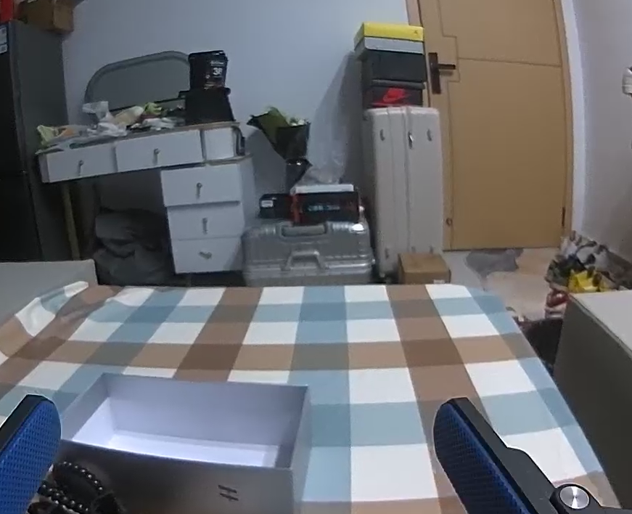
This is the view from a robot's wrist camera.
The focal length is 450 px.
Camera-to-spot at pixel (x=197, y=220) range (metres)? Roughly is fine. Format: JSON Answer: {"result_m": 1.8}
Camera-to-spot at pixel (x=74, y=392) range (metres)? Roughly is fine. Format: JSON Answer: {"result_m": 0.4}
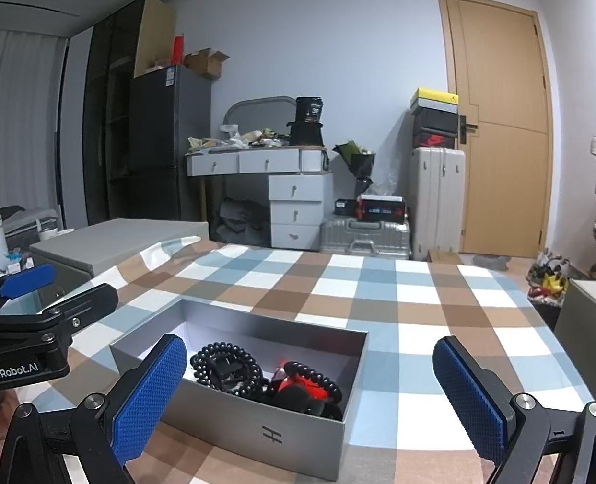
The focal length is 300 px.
Camera-to-spot at pixel (x=342, y=95) range (metres)? Roughly is fine. Format: JSON Answer: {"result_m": 2.0}
Camera-to-spot at pixel (x=437, y=170) range (metres)? Roughly is fine. Format: JSON Answer: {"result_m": 1.5}
